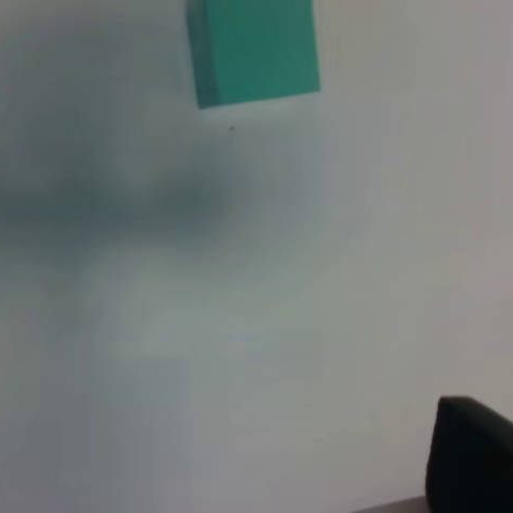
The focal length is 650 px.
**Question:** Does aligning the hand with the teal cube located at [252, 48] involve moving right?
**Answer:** yes

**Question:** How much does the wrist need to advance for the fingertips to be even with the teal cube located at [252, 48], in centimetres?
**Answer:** 16.1 cm

